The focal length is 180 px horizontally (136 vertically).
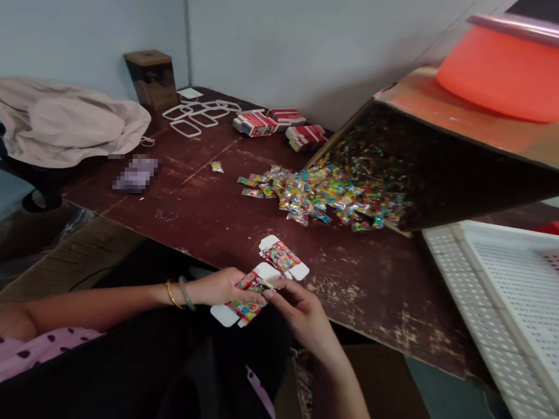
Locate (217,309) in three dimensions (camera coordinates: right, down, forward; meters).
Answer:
(-0.099, 0.213, 0.279)

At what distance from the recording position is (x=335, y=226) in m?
0.573

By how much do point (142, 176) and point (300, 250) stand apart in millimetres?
509

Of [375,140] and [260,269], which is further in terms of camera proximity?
[375,140]

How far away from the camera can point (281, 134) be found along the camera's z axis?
2.488 ft

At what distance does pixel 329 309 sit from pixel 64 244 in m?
0.771

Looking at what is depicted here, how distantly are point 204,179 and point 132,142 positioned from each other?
0.858ft

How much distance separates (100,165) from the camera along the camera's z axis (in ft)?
1.340

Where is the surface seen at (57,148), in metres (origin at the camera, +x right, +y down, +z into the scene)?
(-0.563, -0.211, 0.337)

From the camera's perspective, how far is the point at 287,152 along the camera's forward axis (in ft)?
2.332

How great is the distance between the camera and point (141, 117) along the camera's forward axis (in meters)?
0.454

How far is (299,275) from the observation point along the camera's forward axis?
0.446 meters

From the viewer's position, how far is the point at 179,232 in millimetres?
393

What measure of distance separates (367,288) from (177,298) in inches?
17.35

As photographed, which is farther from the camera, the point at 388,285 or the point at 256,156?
the point at 256,156

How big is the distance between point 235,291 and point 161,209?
12.48 inches

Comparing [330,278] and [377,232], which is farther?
[377,232]

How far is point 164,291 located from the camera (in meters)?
0.238

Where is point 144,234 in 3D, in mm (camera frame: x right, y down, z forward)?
(-310, 79, 359)

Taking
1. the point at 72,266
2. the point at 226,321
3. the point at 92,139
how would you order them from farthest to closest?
the point at 72,266 > the point at 92,139 > the point at 226,321

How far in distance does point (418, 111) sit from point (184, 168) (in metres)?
0.545

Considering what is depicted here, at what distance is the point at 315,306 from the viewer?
0.283m

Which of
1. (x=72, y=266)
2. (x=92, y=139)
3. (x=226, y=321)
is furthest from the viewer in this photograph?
(x=72, y=266)
